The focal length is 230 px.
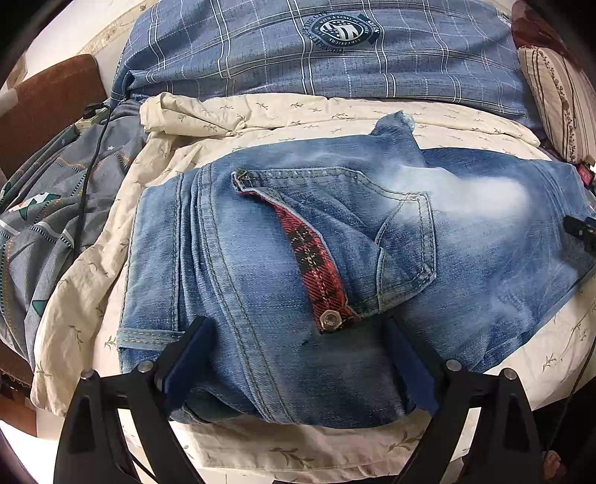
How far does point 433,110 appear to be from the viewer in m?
0.316

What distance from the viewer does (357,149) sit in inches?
7.24

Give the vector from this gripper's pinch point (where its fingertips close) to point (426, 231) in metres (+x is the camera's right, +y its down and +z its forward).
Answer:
(0.086, -0.052, 0.003)

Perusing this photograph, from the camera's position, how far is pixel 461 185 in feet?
0.503

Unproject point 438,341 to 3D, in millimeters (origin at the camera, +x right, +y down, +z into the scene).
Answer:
(73, 44, 96)

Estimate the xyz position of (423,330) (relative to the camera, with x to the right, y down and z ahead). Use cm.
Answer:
(6.5, 3.8, 10.1)

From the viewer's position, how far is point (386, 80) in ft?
1.064

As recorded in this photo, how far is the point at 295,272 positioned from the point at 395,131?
179 millimetres

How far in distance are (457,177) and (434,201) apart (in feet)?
0.223

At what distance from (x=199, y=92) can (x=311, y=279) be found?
470 mm

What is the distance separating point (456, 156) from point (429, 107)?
240 millimetres

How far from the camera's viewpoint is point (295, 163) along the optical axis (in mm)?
166

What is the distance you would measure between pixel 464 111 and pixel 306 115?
0.337m

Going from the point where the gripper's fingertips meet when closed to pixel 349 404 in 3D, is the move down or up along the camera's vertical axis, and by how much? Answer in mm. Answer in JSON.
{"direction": "down", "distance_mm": 32}

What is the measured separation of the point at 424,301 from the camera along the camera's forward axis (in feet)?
0.358

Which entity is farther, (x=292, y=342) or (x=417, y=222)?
(x=417, y=222)

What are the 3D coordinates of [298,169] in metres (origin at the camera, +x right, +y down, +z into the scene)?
(0.001, -0.064, 0.161)

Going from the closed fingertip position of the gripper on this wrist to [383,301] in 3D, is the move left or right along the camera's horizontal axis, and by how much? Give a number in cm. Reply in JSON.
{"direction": "right", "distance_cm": 4.4}

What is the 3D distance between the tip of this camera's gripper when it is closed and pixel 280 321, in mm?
28

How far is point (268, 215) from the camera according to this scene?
136 millimetres

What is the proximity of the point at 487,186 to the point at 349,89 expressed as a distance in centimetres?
33.4

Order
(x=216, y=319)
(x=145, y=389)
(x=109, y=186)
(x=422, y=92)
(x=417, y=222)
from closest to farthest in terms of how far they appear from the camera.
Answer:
1. (x=145, y=389)
2. (x=216, y=319)
3. (x=417, y=222)
4. (x=109, y=186)
5. (x=422, y=92)

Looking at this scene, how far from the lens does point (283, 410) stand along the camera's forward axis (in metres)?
0.083

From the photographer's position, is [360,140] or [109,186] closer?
[360,140]

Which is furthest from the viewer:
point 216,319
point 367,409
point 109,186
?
point 109,186

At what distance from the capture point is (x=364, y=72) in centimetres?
33.4
